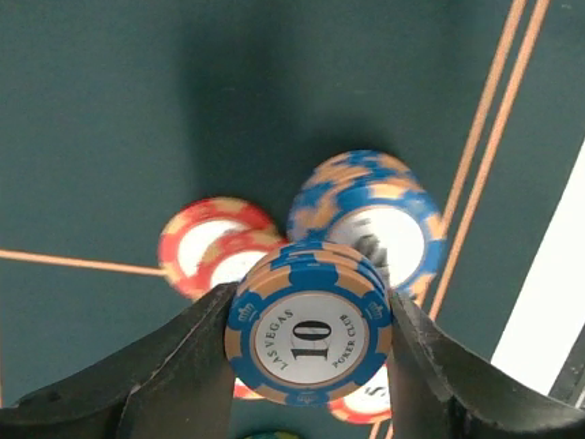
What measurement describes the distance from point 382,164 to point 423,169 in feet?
0.095

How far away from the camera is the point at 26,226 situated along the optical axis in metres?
0.178

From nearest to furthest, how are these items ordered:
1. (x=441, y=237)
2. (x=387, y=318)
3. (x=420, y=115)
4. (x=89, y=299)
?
(x=387, y=318) → (x=441, y=237) → (x=420, y=115) → (x=89, y=299)

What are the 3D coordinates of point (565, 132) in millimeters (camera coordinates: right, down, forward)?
(93, -29, 176)

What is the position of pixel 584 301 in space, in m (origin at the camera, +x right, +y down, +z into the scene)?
(0.119, 0.033, 0.208)

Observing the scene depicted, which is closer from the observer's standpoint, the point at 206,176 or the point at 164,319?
the point at 206,176

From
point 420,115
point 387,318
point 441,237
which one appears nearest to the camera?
point 387,318

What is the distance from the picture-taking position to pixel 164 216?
179mm

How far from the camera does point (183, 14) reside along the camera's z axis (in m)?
0.154

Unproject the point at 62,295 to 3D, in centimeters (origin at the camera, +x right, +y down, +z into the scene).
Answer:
(-7.9, 2.6, 18.9)

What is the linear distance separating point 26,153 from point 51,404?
0.382ft

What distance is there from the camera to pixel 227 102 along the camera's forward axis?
0.542 feet

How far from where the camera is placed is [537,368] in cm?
22.1

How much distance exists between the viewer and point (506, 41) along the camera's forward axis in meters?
0.163

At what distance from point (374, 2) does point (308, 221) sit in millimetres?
66

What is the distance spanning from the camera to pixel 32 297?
0.619 ft

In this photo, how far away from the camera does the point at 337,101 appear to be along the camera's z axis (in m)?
0.167

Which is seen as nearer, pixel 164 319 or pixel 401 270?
pixel 401 270

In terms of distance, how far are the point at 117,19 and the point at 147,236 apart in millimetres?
67

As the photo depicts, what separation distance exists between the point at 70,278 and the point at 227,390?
3.29 inches

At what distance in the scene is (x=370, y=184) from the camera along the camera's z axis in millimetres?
140

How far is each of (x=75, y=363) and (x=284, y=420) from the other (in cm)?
8.5
